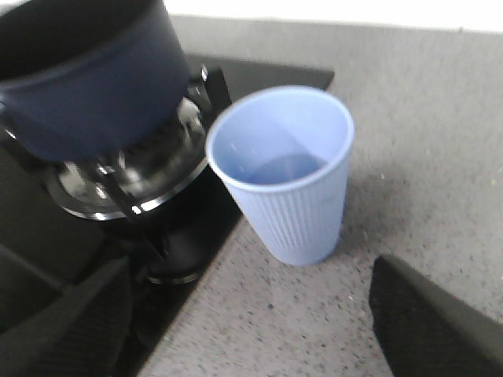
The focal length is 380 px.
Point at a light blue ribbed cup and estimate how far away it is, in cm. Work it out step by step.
Pixel: (278, 147)
Edges: (264, 244), (287, 86)
Span in the image = sqrt((287 - 264)^2 + (244 - 86)^2) = 160 px
True span ≈ 10.4 cm
Distance from the camera = focal length * true span / span in the image = 380 * 10.4 / 160 = 24.7 cm
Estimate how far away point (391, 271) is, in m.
0.10
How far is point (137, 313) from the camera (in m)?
0.10
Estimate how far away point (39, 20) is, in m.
0.36
